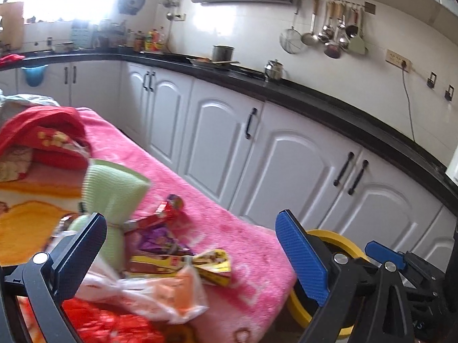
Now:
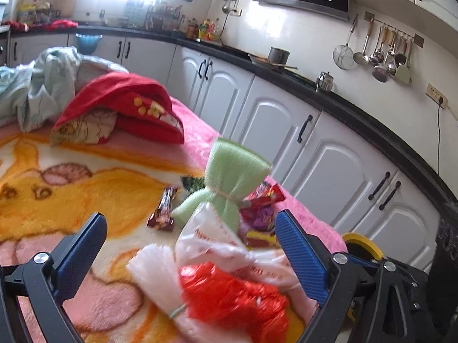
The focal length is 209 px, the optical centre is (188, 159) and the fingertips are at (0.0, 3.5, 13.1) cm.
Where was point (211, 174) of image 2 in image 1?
[85, 200]
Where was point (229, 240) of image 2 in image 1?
[95, 268]
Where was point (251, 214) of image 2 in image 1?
[140, 236]
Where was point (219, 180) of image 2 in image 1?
[92, 204]
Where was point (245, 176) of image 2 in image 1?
[117, 197]
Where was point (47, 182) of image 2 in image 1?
out of view
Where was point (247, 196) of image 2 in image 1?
[128, 218]
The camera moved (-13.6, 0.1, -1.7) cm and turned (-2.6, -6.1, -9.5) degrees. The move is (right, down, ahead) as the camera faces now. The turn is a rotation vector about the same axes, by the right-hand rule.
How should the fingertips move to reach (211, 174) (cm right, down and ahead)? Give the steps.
In image 1: (85, 200)
Lens distortion: too large to triangulate
Depth by eye ≈ 26.3 cm
Right of the camera = (x − centre x) × depth ÷ focal length = (211 − 188) × 26.3 ÷ 209 = 2.9 cm
Down from the camera = (y − centre y) × depth ÷ focal length = (174 − 159) × 26.3 ÷ 209 = 1.9 cm
From the fingertips = (right, down, depth) − fingertips = (2.9, 1.9, 26.3) − (0.0, 3.5, 13.1) = (2.9, -1.6, 13.2) cm
Between the fingers? no
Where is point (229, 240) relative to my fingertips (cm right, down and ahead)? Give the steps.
In image 1: (95, 268)
Lens distortion: too large to triangulate
Depth by eye ≈ 20.9 cm
Right of the camera ≈ 4.4 cm
Down from the camera ≈ 8.8 cm
From the fingertips = (right, down, depth) − fingertips = (4.4, 8.8, 20.9) − (0.0, 3.5, 13.1) = (4.4, 5.3, 7.8) cm
Between the fingers? no
